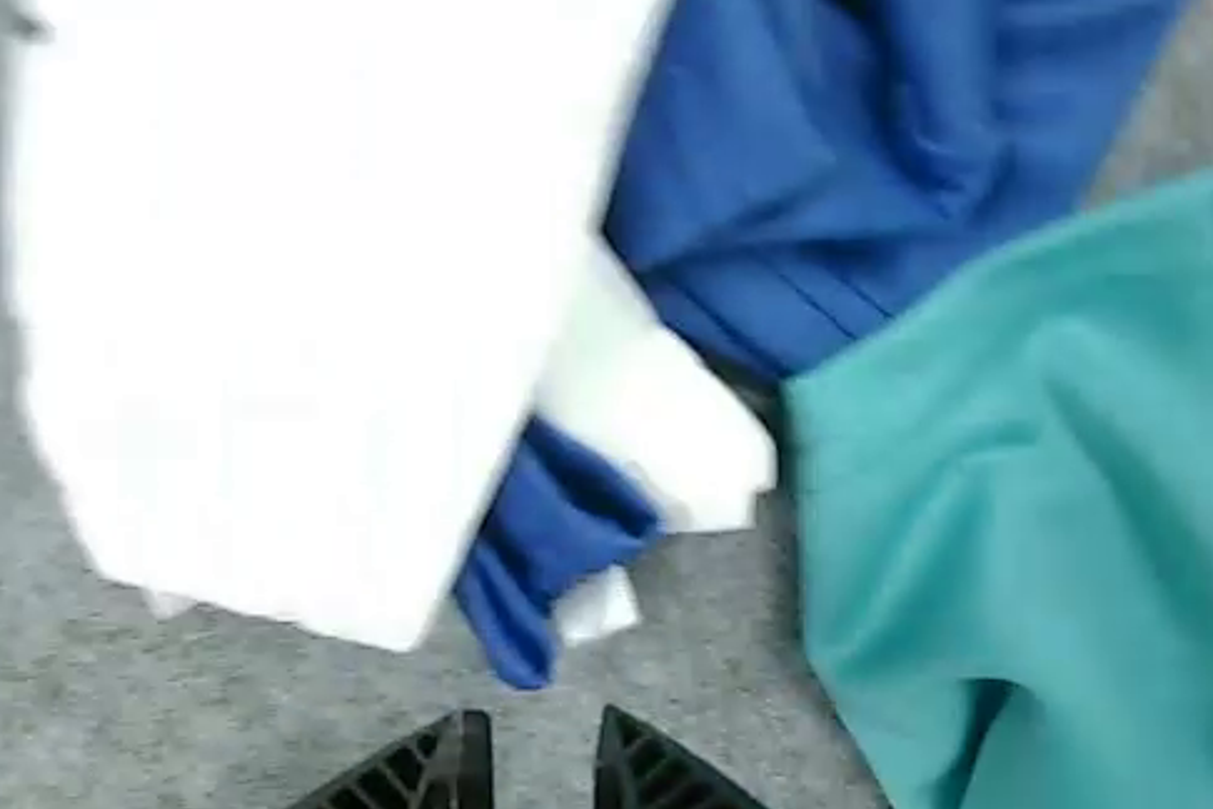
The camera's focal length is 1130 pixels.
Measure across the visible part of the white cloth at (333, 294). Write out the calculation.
Actual size ≈ 7.3 cm
Edges: (13, 294), (572, 294)
Apparent size = 572 - 13 = 559 px
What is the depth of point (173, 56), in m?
0.128
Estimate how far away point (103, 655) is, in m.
0.217
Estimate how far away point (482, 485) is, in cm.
14.7
